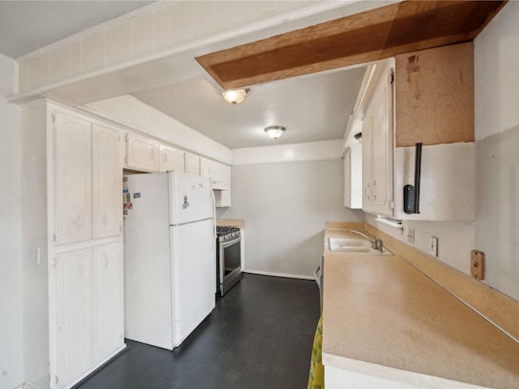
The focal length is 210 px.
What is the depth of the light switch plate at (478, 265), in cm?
91.5
